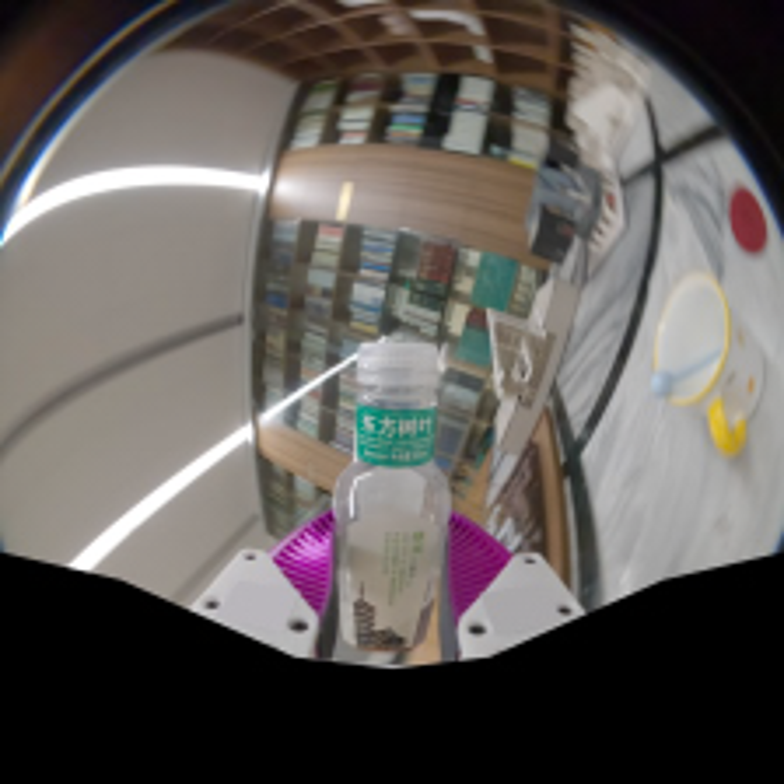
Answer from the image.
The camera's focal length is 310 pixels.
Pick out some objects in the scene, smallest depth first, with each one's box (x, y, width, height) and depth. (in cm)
1. book: [472, 252, 46, 60], 207.1 cm
2. book: [444, 301, 25, 35], 230.0 cm
3. bookshelf: [252, 220, 287, 316], 261.7 cm

